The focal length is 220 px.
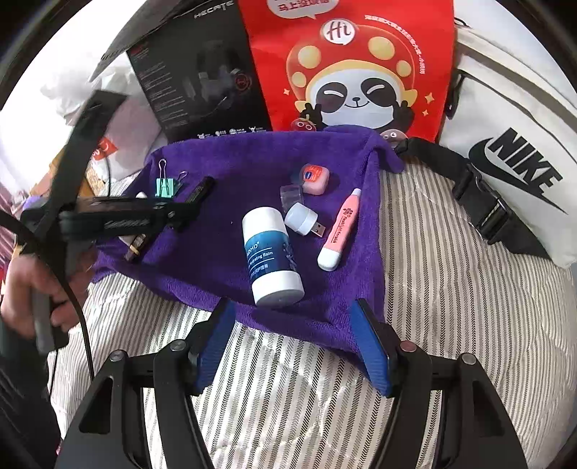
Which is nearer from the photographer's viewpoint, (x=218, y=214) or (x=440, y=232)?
(x=440, y=232)

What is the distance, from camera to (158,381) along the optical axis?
0.166ft

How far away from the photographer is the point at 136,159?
32.4 centimetres

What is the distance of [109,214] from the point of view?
10.8 cm

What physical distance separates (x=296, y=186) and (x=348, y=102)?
12.7 cm

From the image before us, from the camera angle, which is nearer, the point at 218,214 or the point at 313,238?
the point at 313,238

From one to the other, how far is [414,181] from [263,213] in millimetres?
180

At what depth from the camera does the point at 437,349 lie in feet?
0.427

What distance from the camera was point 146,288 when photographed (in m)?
0.204

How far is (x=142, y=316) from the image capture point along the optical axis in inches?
7.33

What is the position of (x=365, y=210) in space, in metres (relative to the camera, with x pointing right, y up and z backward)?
(0.060, 0.029, -0.176)

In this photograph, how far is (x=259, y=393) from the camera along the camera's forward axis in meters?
0.137

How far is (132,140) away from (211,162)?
0.189 metres

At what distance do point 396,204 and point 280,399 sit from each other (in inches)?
8.11

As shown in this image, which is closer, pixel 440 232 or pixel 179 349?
pixel 179 349

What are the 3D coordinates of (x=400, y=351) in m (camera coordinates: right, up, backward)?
(0.039, -0.038, -0.067)

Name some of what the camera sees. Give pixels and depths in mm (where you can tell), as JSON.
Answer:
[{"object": "white Nike bag", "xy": [512, 158]}, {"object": "mint binder clip", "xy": [166, 185], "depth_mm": 262}, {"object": "white-and-blue balm stick", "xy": [270, 253], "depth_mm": 154}, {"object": "pink pen", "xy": [338, 227], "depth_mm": 183}, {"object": "purple towel", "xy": [252, 158], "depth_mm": 266}, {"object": "small pink tin", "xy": [315, 176], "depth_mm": 212}]

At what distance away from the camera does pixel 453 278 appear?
0.157 metres
